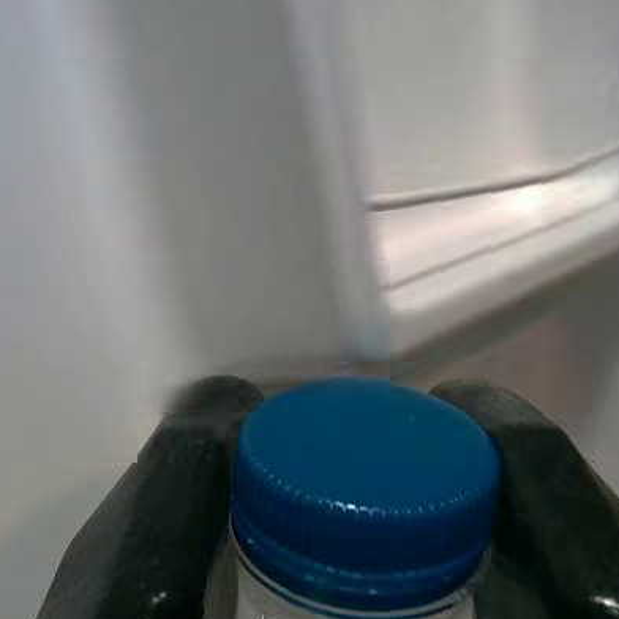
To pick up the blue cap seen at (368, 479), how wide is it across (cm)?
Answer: The blue cap seen at (368, 479): about 2.7 centimeters.
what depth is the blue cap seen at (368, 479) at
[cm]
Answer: I'd estimate 6.5 centimeters.
